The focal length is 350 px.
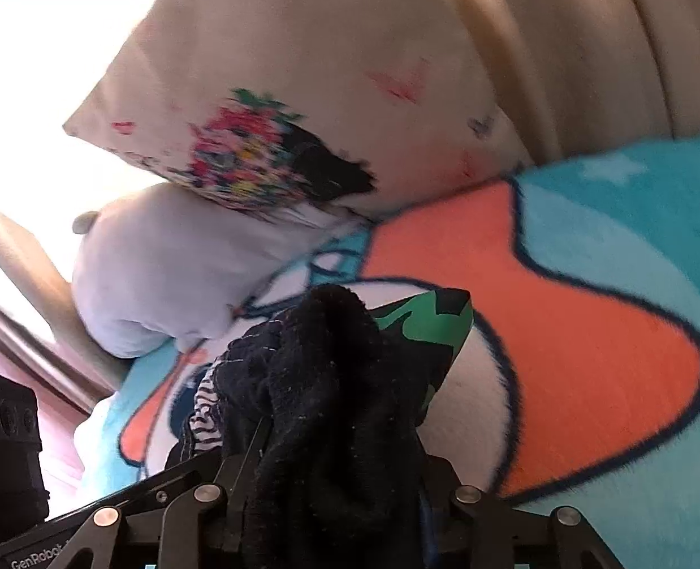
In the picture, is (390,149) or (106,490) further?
(106,490)

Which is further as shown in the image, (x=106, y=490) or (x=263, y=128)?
(x=106, y=490)

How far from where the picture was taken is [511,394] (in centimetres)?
15.4

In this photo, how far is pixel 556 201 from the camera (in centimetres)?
22.3

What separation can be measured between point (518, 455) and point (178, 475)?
0.150 metres

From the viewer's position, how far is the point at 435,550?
0.187 ft

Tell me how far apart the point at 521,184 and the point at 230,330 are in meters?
0.321

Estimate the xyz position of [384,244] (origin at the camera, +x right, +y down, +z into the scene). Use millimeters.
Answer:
(30, -35, 302)

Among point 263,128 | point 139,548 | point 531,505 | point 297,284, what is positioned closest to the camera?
point 139,548

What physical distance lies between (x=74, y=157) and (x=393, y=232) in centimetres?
47.7

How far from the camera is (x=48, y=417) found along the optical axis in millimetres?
1134

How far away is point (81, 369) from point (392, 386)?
1.472m

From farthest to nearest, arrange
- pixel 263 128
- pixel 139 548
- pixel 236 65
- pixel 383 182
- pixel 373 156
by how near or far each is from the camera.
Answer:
pixel 383 182 → pixel 373 156 → pixel 263 128 → pixel 236 65 → pixel 139 548

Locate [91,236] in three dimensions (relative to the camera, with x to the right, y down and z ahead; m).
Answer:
(-0.340, -0.078, 0.367)

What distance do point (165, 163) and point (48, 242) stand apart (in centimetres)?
36.4

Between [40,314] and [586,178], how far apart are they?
0.741 meters

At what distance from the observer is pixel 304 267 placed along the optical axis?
354 millimetres

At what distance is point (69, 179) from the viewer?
38.8cm

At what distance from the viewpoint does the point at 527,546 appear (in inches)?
2.17

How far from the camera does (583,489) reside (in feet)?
0.335

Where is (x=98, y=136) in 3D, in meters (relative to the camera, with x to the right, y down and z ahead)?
(-0.244, -0.160, 0.257)

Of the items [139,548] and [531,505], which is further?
[531,505]

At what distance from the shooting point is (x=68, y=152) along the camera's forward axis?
1.199 feet
